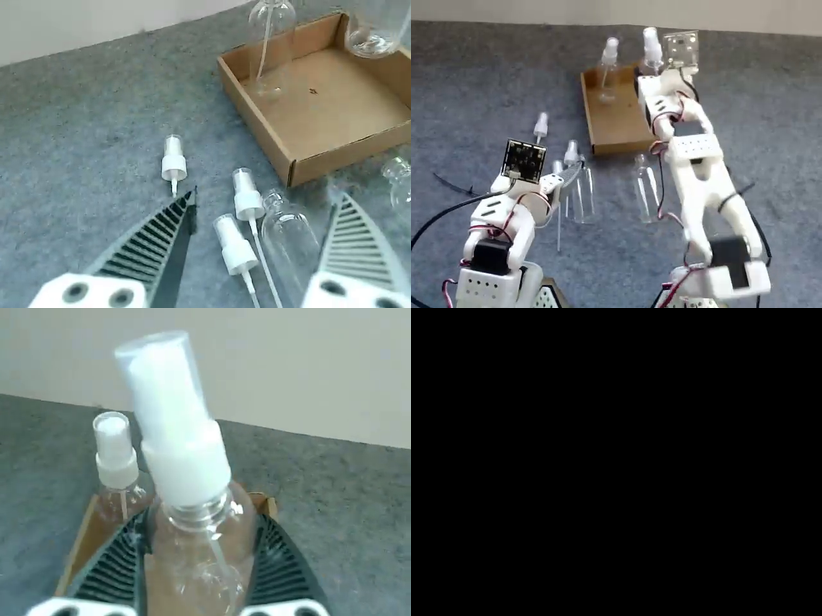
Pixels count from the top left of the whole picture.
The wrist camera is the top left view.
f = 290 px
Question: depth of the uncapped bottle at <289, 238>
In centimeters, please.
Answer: 22.6 centimeters

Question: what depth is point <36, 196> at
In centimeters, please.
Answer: 28.8 centimeters

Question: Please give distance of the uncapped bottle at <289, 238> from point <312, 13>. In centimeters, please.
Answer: 31.3 centimeters

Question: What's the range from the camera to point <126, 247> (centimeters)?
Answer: 9.5 centimeters

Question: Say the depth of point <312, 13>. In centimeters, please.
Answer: 39.1 centimeters

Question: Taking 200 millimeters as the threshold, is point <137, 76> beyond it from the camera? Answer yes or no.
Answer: Yes

